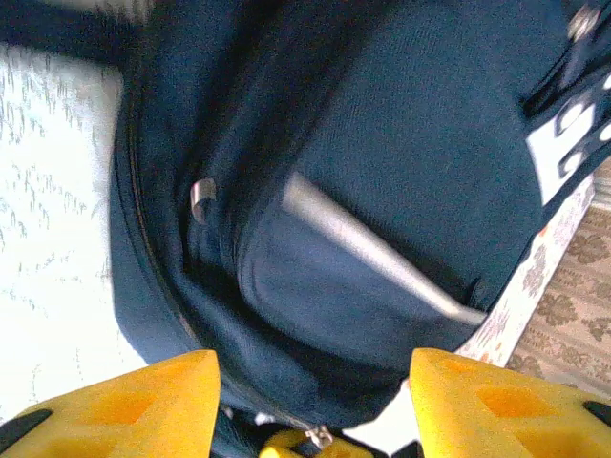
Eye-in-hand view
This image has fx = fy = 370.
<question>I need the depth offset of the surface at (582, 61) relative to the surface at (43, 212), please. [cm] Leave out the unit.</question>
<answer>5.4</answer>
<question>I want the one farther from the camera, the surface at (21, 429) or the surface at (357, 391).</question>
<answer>surface at (357, 391)</answer>
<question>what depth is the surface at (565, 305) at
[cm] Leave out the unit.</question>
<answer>73.5</answer>
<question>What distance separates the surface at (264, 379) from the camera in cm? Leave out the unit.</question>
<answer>16.9</answer>
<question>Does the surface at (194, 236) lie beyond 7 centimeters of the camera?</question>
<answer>yep</answer>
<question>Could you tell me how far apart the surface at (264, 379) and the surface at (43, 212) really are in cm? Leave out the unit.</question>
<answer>12.2</answer>
